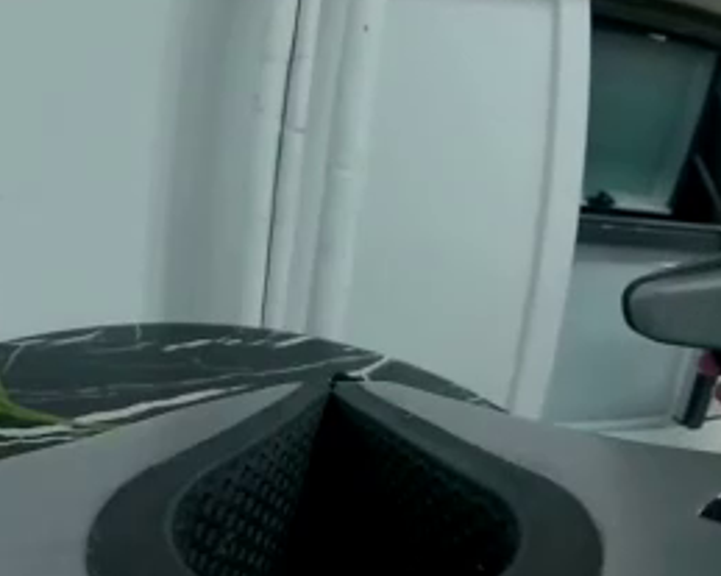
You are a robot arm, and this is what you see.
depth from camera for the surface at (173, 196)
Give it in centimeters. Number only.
100.4
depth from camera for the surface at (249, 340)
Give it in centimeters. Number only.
69.4
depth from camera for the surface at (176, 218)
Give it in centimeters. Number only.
101.9
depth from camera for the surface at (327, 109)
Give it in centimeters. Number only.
82.9
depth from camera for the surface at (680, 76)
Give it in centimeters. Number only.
128.5
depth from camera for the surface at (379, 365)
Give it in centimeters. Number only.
67.4
